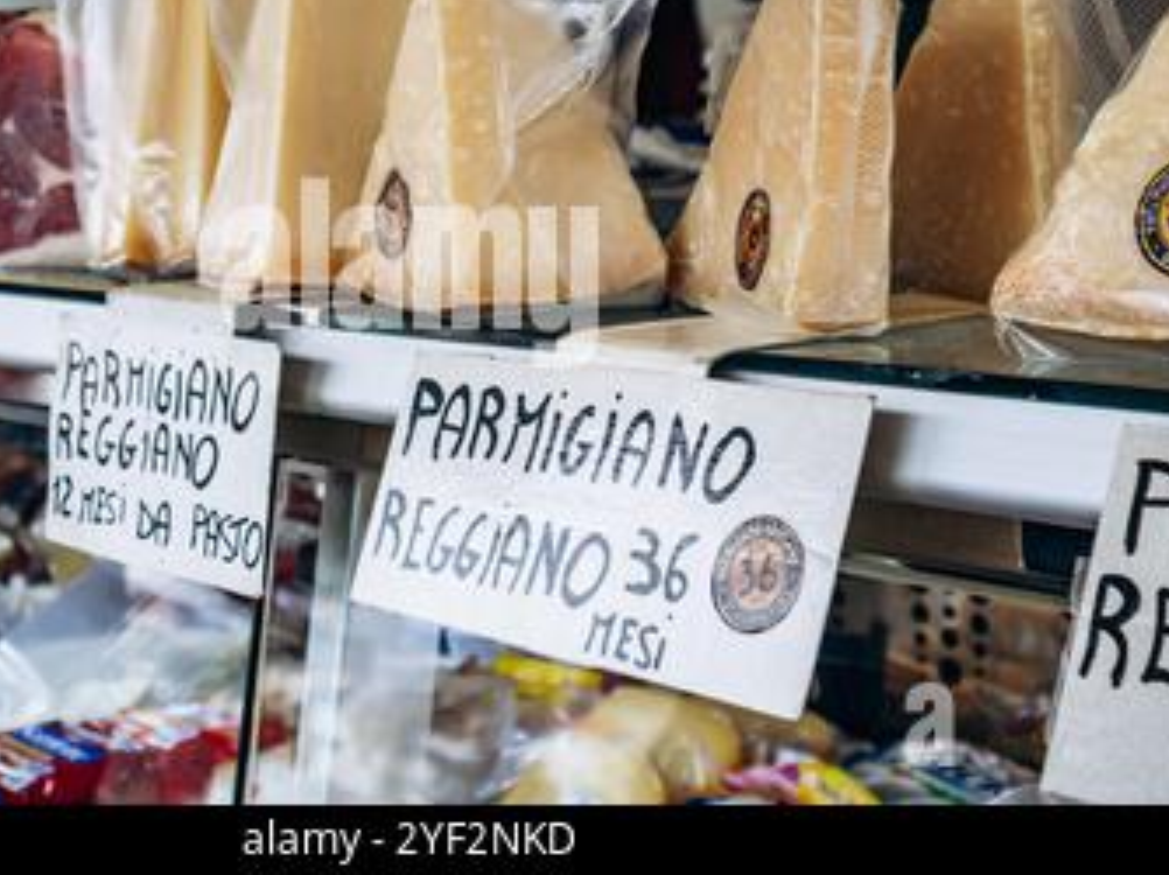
[request] Who's closer to the camera, the packaged cheese block @ (323, 40) or the packaged food item @ (806, 152)? Answer in a sentence.
[reply] The packaged food item is nearer.
[request] Say how far the price tag @ (621, 519) is from the packaged food item @ (806, 152). (in m) Round it. Answer in a sentence.
[reply] The distance is about 0.18 m.
[request] Depth reading at the round red stamp on sign, in m? Round it. Answer in a sentence.
[reply] I'd estimate 0.91 m.
[request] Tell me how wide the round red stamp on sign is. (in m) Round it. Tell me briefly.
[reply] Maybe 0.04 m.
